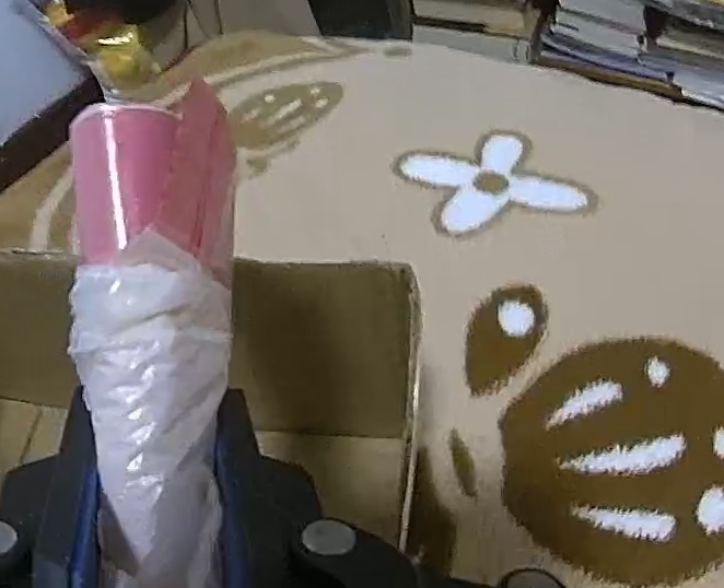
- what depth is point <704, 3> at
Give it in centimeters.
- Roughly 86.6 centimeters.
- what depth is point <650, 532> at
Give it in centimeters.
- Roughly 23.9 centimeters.
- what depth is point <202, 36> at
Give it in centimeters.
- Roughly 108.0 centimeters.
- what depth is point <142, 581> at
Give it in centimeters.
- Roughly 8.6 centimeters.
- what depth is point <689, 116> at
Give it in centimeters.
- Roughly 41.6 centimeters.
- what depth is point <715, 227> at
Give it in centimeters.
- Roughly 34.0 centimeters.
